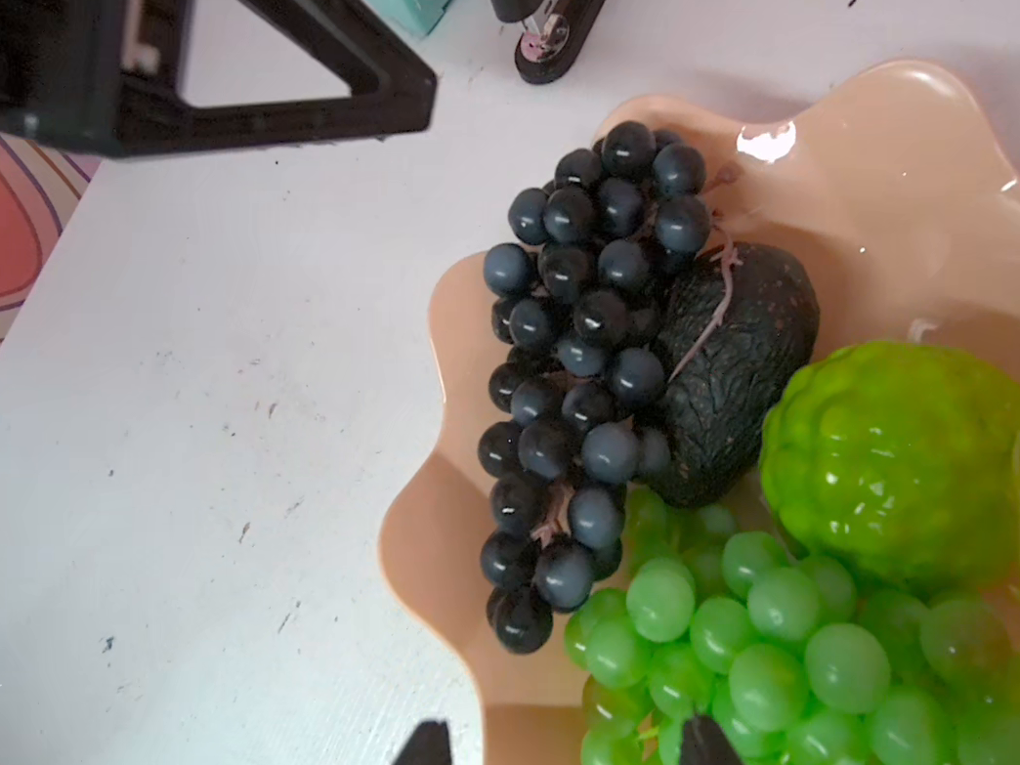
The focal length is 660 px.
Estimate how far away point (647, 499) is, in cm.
23.2
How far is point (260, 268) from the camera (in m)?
0.411
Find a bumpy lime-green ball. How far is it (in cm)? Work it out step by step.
Pixel: (897, 424)
Edges: (859, 569), (956, 349)
Span in the image = sqrt((956 - 859)^2 + (569 - 349)^2) = 240 px
Real span ≈ 6.1 cm
Depth = focal length * real span / span in the image = 660 * 6.1 / 240 = 16.8 cm
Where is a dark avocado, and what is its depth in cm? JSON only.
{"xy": [721, 396], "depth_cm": 21.4}
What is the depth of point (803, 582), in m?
0.165
